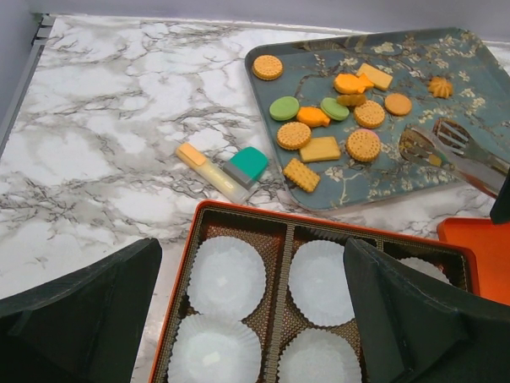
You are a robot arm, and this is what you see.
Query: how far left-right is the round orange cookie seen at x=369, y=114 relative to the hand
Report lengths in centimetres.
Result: That's 16.3 centimeters right.
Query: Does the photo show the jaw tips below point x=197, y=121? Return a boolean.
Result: True.
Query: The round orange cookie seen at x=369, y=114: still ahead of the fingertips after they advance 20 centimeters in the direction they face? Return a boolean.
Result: True
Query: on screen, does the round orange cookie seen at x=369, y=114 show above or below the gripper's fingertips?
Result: The round orange cookie seen at x=369, y=114 appears above the gripper's fingertips in the photo.
